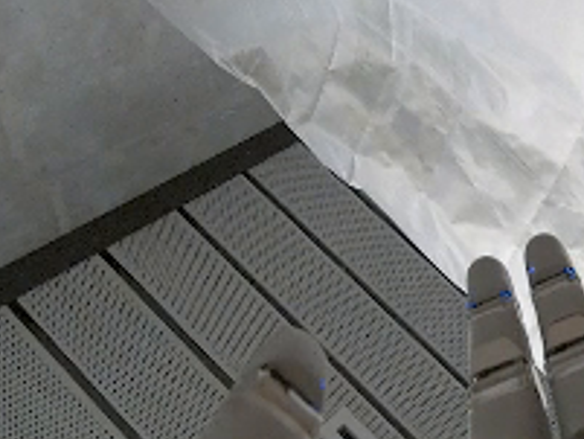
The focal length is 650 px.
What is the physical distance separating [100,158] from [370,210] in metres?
0.630

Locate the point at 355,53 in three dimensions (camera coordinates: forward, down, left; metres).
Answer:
(0.815, -0.184, -0.084)

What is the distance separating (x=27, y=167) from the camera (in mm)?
1523

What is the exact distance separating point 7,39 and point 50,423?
2.127 ft

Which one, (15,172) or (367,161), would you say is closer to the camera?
(367,161)

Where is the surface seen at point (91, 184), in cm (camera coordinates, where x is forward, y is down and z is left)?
(166.1, -6.3, 41.0)

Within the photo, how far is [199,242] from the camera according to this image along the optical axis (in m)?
1.712

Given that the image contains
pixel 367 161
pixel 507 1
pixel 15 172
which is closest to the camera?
pixel 507 1

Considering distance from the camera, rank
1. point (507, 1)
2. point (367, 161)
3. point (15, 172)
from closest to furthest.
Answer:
point (507, 1)
point (367, 161)
point (15, 172)

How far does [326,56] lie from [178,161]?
1.004 metres

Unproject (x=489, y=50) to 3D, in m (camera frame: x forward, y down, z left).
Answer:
(0.620, -0.153, -0.193)

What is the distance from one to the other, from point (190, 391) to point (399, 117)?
34.86 inches

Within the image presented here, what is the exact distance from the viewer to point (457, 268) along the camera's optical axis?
2.535 ft

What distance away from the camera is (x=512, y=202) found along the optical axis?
674 millimetres

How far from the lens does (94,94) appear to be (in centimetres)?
151.2

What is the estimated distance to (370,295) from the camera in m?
1.622

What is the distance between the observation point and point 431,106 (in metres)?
0.737

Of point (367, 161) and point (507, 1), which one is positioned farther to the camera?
point (367, 161)

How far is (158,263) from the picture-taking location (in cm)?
167.5

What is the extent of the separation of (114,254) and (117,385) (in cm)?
31.3

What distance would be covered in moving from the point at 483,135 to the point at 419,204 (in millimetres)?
133

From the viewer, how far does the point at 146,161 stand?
5.696 ft
